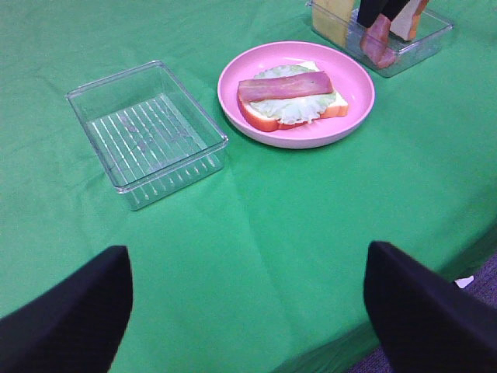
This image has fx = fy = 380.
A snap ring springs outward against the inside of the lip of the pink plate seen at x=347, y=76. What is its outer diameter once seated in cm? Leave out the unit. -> 20
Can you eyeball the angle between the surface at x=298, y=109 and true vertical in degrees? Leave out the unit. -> 81
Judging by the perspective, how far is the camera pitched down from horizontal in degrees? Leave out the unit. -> 52
